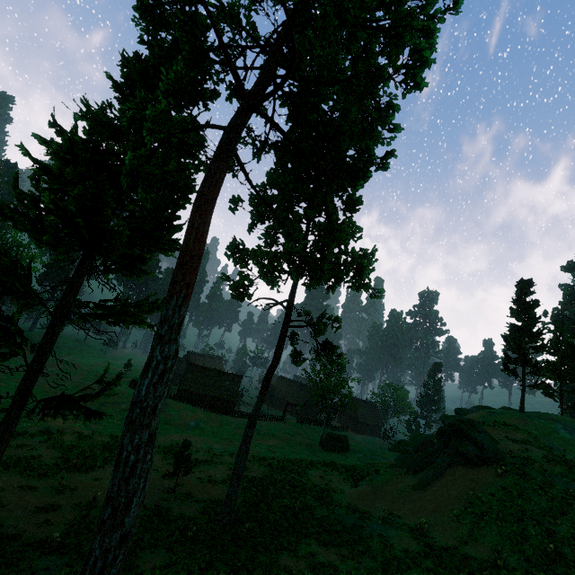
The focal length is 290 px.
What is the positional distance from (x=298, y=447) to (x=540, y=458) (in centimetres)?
2880

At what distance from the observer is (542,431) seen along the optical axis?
29.1m

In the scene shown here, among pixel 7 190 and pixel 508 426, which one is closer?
pixel 508 426

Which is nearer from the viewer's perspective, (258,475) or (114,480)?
(114,480)

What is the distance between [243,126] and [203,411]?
46.8m

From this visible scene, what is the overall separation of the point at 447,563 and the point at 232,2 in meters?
31.4

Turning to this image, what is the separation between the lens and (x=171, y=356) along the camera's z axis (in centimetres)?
905

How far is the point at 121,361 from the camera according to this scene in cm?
7800

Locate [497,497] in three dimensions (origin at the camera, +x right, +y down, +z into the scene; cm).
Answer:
(1351, 1351, 1852)

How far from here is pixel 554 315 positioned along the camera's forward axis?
236ft

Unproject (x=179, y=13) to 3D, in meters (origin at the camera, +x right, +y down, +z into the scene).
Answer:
(-5.05, -12.81, 13.41)

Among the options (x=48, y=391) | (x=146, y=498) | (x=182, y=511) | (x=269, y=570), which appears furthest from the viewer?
(x=48, y=391)

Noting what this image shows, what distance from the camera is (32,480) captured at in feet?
64.6

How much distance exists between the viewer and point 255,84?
13406mm

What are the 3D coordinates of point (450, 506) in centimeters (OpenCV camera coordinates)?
(1085, 1455, 1912)

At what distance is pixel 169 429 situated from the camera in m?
37.8

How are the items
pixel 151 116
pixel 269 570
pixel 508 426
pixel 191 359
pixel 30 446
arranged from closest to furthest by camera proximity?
1. pixel 151 116
2. pixel 269 570
3. pixel 30 446
4. pixel 508 426
5. pixel 191 359

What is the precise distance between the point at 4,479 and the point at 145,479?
19678mm

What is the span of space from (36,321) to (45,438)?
58183 millimetres

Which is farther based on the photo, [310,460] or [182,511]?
[310,460]

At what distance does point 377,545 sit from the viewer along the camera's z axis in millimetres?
16422

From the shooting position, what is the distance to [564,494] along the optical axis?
1780 centimetres

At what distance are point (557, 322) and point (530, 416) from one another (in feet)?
74.7
